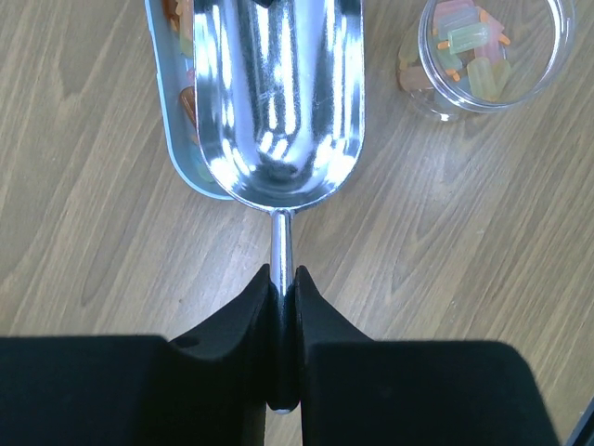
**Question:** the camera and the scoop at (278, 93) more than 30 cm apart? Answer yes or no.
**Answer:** No

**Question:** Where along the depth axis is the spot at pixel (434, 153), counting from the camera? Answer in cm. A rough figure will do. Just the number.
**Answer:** 27

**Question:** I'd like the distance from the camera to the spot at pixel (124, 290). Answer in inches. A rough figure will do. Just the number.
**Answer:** 11

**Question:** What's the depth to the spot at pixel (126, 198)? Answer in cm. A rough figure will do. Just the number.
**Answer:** 27

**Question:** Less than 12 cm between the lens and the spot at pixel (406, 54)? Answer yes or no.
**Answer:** No

